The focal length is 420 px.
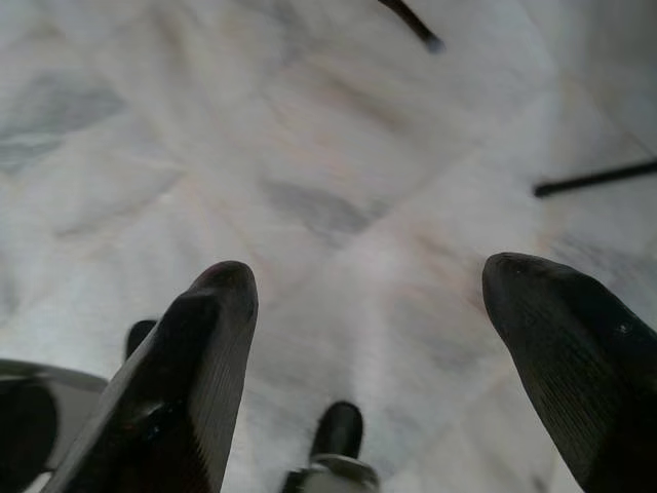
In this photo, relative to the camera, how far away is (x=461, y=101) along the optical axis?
795mm

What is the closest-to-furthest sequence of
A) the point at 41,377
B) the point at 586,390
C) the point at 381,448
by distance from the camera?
the point at 586,390 → the point at 41,377 → the point at 381,448

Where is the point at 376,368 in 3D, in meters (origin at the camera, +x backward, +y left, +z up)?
(-0.632, -0.073, -0.189)

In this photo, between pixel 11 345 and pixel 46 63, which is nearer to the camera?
pixel 11 345

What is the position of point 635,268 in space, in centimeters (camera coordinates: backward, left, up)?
(-70.6, -52.9, -4.1)

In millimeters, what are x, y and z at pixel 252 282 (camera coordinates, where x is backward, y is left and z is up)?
(-103, 19, -10)

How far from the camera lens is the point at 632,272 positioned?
702mm

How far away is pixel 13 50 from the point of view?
82.6cm

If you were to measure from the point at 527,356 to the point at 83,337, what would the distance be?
0.73 metres

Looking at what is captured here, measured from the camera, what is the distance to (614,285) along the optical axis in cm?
69.1

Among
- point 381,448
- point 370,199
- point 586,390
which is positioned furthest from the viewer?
point 370,199

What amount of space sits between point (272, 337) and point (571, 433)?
1.976 feet

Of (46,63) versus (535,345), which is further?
(46,63)

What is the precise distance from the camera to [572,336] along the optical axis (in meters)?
0.07

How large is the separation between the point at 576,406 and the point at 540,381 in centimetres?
1.1

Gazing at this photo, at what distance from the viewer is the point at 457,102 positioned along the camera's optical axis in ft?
2.60

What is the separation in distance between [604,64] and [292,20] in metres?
0.63

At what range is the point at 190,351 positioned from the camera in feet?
0.20

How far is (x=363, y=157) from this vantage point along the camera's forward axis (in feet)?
2.46

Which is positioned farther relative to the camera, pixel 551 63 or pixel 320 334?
pixel 551 63

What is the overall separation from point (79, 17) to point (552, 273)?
3.409ft

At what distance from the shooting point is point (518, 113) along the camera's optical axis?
2.617 feet

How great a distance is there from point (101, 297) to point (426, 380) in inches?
21.07
